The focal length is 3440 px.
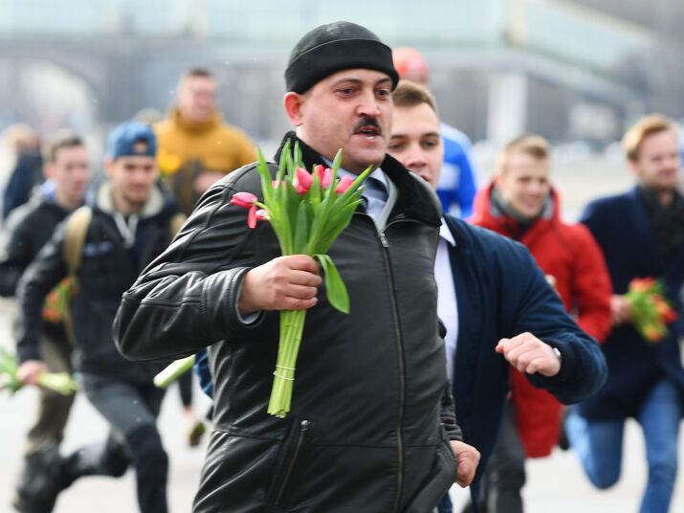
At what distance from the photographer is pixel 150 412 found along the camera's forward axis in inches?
535

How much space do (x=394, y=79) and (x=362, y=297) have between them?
0.67 m

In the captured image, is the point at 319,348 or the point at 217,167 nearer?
the point at 319,348

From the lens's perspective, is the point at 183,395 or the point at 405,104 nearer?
the point at 405,104

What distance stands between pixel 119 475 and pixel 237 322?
23.2 ft

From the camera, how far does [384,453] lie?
7406mm

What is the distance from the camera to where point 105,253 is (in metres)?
13.9

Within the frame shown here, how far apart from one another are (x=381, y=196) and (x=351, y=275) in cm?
60

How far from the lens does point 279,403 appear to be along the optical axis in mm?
7125

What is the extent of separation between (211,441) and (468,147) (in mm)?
6878

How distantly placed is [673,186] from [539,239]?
5.15 ft

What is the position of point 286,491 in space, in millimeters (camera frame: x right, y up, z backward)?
(-119, -505, -7406)

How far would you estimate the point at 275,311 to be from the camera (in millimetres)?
7250

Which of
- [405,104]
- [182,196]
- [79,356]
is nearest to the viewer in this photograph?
[405,104]

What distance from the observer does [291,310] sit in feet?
22.9

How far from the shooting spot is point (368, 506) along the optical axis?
7.44 meters

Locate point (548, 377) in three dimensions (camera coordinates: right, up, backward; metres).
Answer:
(0.50, -0.29, -8.31)

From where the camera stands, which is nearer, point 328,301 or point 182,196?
point 328,301

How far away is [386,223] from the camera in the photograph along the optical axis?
767 centimetres

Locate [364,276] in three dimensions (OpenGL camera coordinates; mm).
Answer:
(47, -42, -7367)

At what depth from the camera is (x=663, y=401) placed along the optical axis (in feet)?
46.3

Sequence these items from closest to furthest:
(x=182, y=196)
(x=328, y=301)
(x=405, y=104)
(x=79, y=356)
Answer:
1. (x=328, y=301)
2. (x=405, y=104)
3. (x=79, y=356)
4. (x=182, y=196)

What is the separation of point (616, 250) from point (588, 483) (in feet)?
12.8
